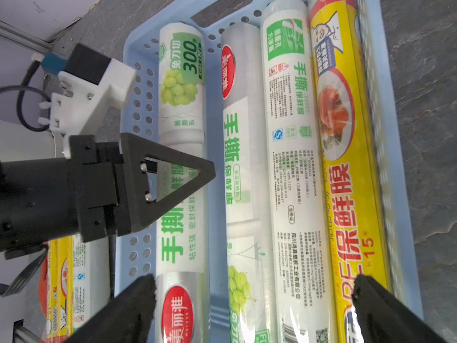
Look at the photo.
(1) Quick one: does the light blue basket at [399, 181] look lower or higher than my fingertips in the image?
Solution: In the image, the light blue basket at [399, 181] appears higher than the fingertips.
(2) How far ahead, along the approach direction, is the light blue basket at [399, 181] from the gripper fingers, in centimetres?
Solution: I'd say 3.3 cm.
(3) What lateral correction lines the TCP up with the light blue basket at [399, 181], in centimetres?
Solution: Approximately 7.4 cm right.
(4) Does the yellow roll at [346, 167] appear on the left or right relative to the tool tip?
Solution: Should be right.
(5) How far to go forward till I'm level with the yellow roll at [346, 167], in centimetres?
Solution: 8.1 cm along the approach axis.
